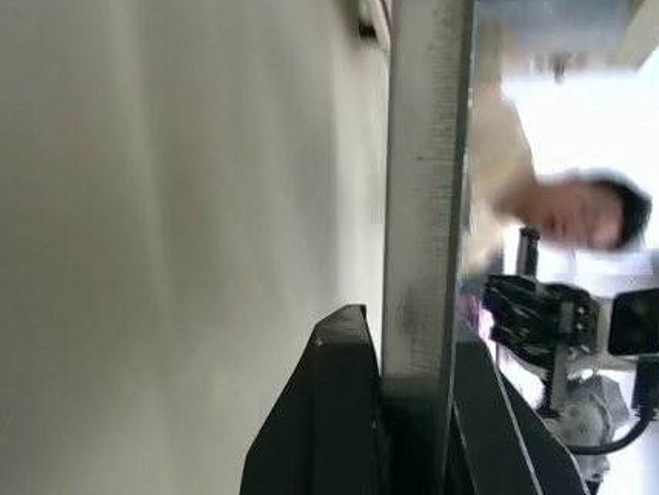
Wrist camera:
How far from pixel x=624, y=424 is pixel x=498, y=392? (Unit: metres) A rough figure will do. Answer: 0.41 m
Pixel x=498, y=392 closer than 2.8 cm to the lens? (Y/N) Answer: N
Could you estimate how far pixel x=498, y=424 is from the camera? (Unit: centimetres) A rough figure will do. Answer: 6 cm
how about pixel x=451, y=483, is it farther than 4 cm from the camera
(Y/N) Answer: Y
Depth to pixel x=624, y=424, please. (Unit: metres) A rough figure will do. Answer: 0.42 m
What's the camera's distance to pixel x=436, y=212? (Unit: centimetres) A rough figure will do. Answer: 6 cm
